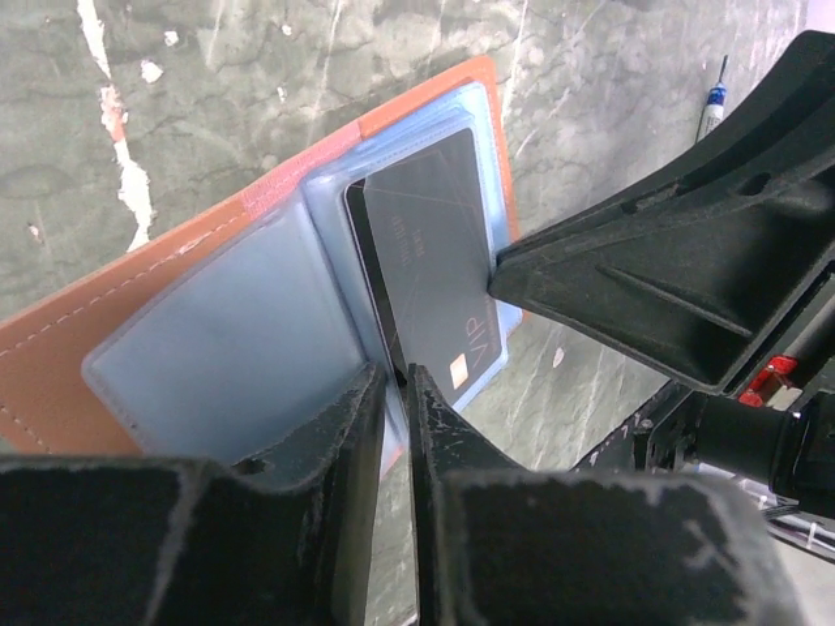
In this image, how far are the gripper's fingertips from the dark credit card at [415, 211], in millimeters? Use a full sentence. The gap from the gripper tips to the dark credit card at [415, 211] is around 48 mm.
